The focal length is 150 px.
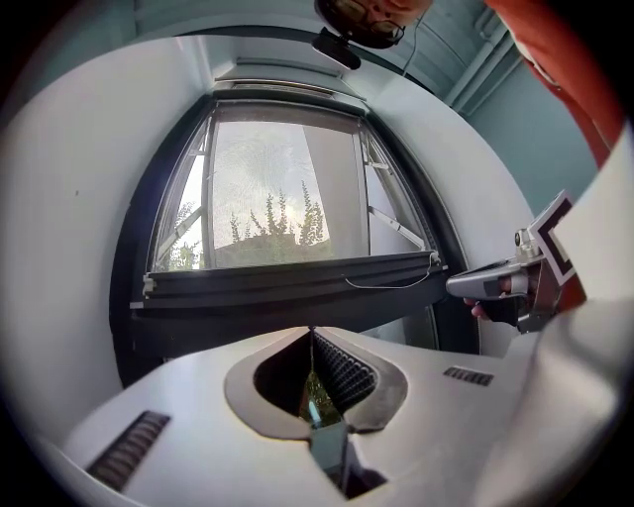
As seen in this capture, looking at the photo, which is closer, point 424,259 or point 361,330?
point 361,330

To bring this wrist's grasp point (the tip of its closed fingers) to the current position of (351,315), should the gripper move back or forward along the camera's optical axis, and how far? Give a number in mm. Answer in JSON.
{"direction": "forward", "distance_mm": 131}

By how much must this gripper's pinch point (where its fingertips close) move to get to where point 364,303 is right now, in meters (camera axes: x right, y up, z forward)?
(0.076, -0.036, 0.142)

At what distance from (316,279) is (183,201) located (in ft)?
1.470

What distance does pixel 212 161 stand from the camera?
1.520 feet

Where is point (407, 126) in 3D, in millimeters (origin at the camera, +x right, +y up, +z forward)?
(360, 501, 434)

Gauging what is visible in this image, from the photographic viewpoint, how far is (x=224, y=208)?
0.506 metres

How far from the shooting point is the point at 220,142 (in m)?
0.473

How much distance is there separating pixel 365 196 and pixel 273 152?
0.442 m

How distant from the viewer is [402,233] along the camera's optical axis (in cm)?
49.5

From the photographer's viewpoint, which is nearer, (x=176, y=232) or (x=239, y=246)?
(x=176, y=232)

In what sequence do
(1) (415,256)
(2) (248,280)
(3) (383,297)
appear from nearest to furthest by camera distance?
1. (2) (248,280)
2. (3) (383,297)
3. (1) (415,256)

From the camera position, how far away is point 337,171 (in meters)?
0.641

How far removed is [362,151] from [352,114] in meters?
0.188

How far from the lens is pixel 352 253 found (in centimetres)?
69.2

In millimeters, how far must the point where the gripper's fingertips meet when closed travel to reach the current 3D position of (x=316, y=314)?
124

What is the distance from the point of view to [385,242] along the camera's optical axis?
1.965 ft

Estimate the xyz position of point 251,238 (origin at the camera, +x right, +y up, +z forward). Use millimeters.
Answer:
(-249, 57, 549)

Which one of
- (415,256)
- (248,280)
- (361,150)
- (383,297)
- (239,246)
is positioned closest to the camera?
(248,280)

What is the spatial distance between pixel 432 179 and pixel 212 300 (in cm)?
65.6

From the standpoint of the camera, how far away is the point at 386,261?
0.951 feet

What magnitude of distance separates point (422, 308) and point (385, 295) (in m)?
0.123

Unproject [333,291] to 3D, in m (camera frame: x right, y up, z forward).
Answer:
(0.028, -0.062, 0.237)

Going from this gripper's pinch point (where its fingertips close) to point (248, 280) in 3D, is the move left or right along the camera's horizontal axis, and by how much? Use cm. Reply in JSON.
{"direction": "left", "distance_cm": 11.0}

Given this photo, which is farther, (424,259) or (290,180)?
(290,180)

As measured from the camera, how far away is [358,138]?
625 millimetres

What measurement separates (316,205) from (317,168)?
0.169 metres
